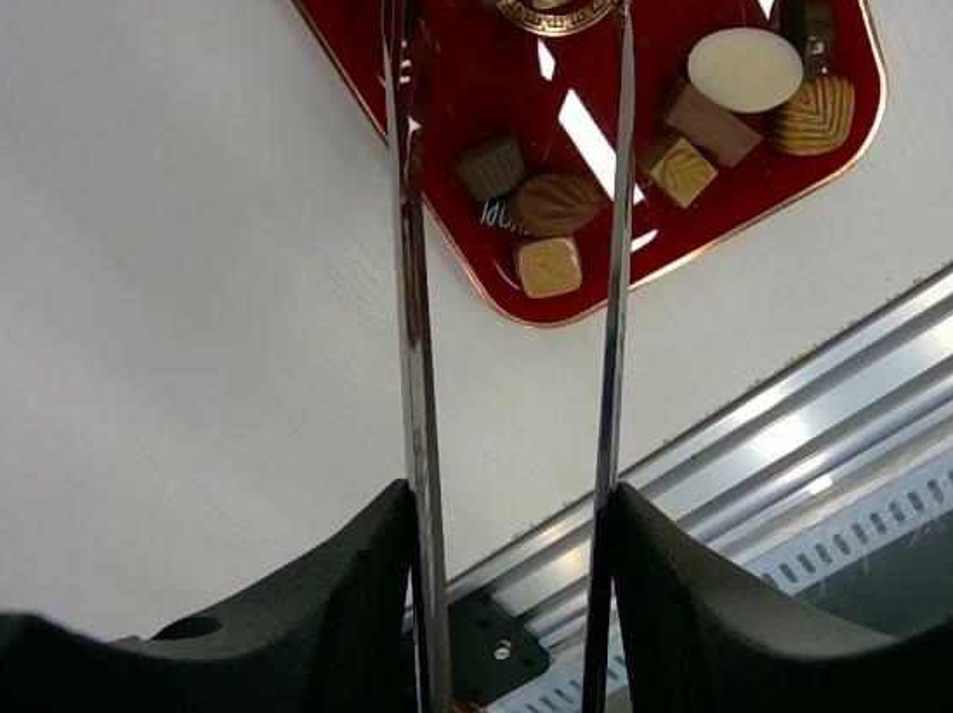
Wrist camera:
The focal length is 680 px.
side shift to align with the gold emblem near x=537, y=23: 0.009m to the right
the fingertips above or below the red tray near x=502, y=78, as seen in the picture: below
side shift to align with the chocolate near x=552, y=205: 0.015m to the right
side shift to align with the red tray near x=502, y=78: 0.004m to the left
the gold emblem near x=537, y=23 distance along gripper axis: 0.182m
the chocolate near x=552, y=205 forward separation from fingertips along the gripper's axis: 0.143m
